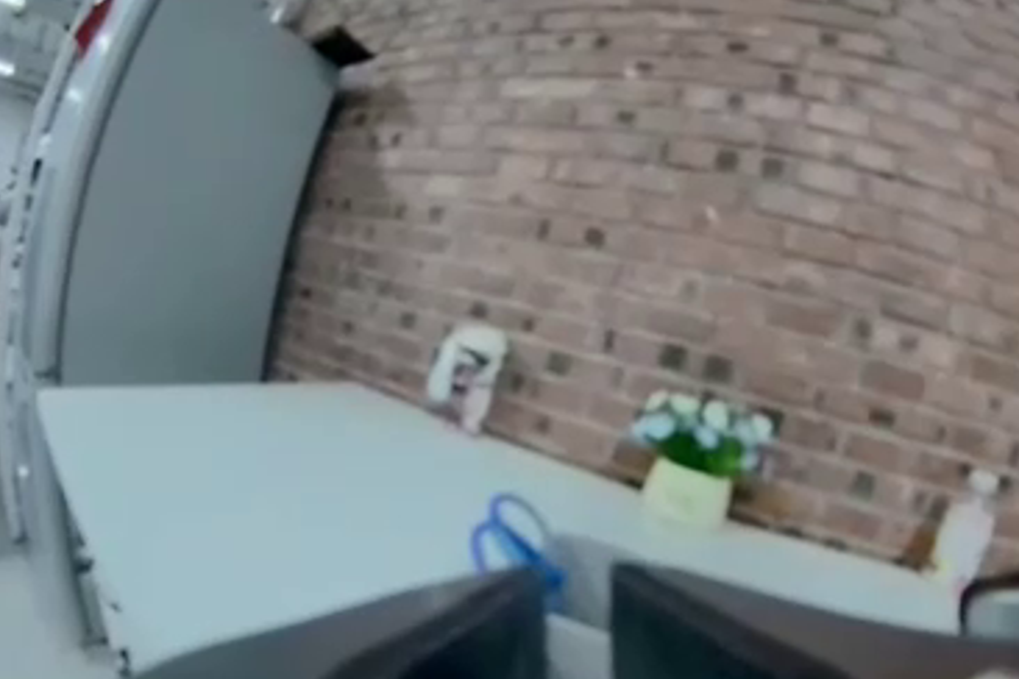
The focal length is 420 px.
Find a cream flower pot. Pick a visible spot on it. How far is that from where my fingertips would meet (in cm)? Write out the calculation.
Where the fingertips would meet: pixel (599, 553), depth ≈ 11.0 cm
Cream flower pot: pixel (683, 493), depth ≈ 55.0 cm
Ahead = object depth - fingertip depth = 55.0 - 11.0 = 44.0 cm
Right of the fingertips ≈ 14.6 cm
Down from the fingertips ≈ 12.9 cm
Distance = sqrt(ahead^2 + right^2 + down^2) = sqrt(44.0^2 + 14.6^2 + 12.9^2) = 48.1 cm
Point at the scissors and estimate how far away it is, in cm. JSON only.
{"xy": [522, 544], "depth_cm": 24.0}
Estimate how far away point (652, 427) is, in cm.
57.6
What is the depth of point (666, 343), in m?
0.675
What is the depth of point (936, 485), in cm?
52.9
